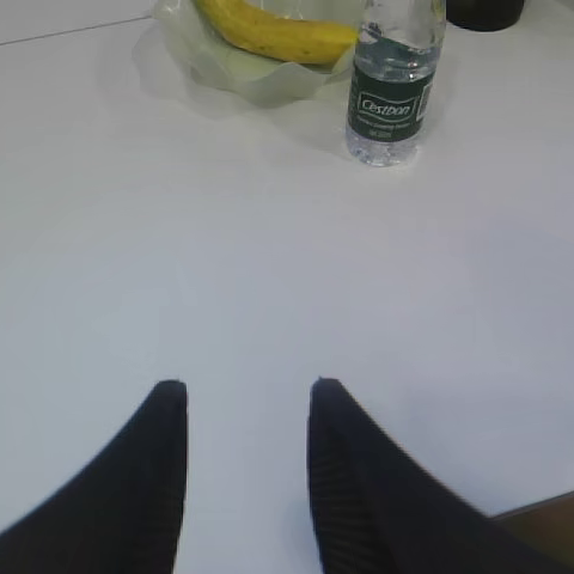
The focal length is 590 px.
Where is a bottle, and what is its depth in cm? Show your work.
Pixel: (401, 30)
Opposite edges: (353, 72), (431, 87)
Apparent span = √((431 - 353)² + (87 - 72)²) = 79 px
Physical span ≈ 5.7 cm
Depth = focal length × physical span / apparent span = 590 × 5.7 / 79 = 42.6 cm
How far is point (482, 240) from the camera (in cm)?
42.6
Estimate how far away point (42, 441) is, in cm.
35.3
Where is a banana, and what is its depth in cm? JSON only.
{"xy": [248, 26], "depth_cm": 57.6}
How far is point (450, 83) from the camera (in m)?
0.55
